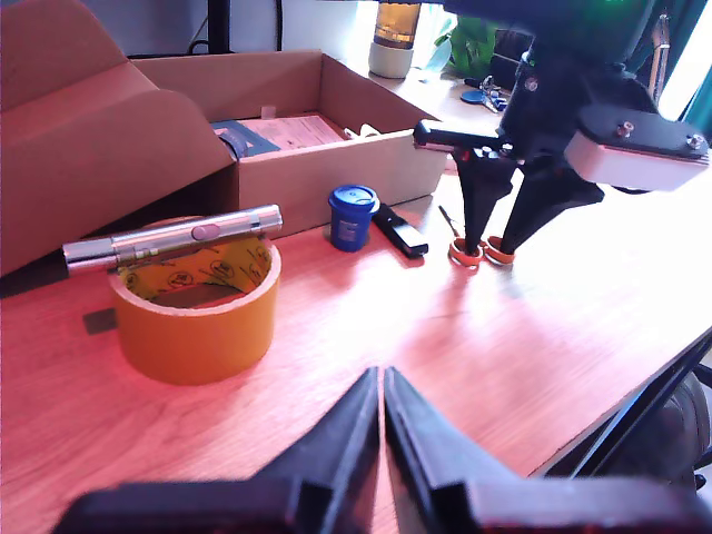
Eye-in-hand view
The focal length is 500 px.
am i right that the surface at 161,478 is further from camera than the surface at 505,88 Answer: nope
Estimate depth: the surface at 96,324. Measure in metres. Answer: 0.284m from the camera.
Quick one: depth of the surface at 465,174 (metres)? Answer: 0.344m.
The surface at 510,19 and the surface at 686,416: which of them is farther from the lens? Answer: The surface at 686,416 is further away.
